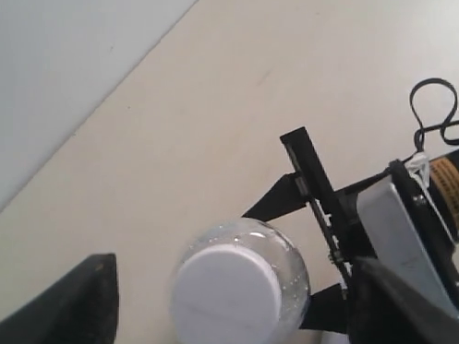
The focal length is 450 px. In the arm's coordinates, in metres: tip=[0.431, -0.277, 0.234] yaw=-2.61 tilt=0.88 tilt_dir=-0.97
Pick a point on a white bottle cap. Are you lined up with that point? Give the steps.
White bottle cap: pixel (227, 294)
Where the gripper would land if lowered straight down: (245, 317)
Offset right in the image ≈ -0.005 m
Offset up in the image ≈ 0.007 m
Image right, in the arm's axes = (cos(yaw), sin(yaw)) = (cos(-2.61), sin(-2.61)) = (-0.862, -0.507)
Image up, in the arm's axes = (-sin(yaw), cos(yaw)) = (0.507, -0.862)
Move = offset right × image right + offset up × image up = -0.005 × (-0.862, -0.507) + 0.007 × (0.507, -0.862) = (0.008, -0.003) m
Goal = tip + move = (0.431, -0.277) + (0.008, -0.003) = (0.439, -0.280) m
Distance to move = √(0.008² + (-0.003)²) = 0.009 m
Lined up (within 0.02 m)? 0.009 < 0.02, so yes
